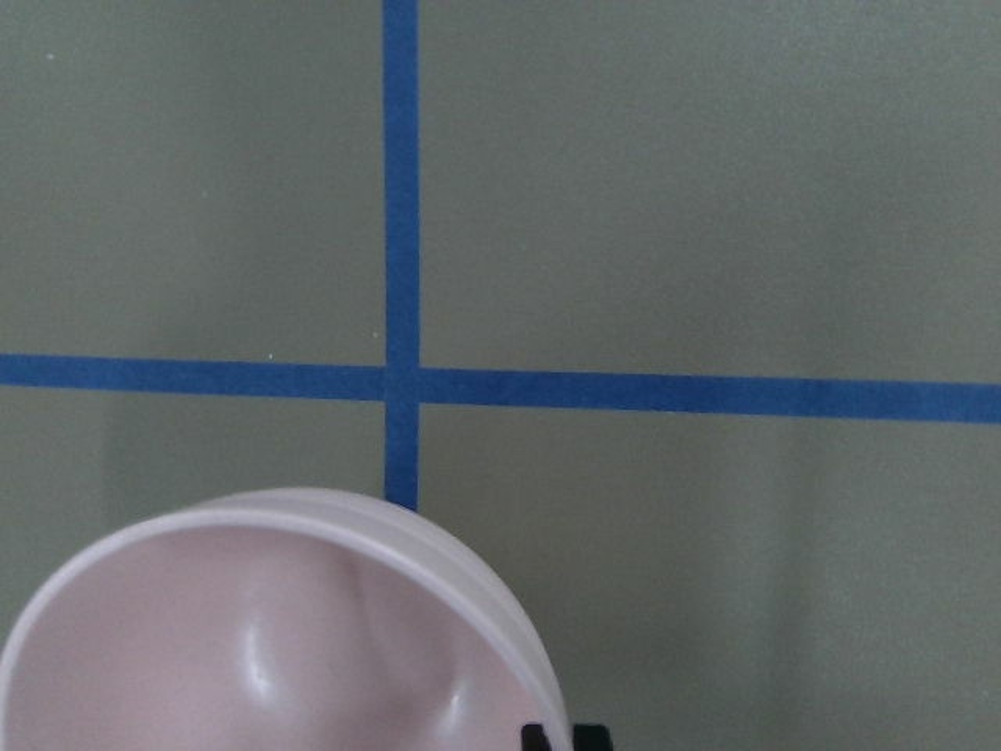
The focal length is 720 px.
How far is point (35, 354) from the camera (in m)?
0.22
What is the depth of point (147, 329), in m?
0.22
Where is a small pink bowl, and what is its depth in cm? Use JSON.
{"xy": [301, 618], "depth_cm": 19.4}
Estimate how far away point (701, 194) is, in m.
0.19
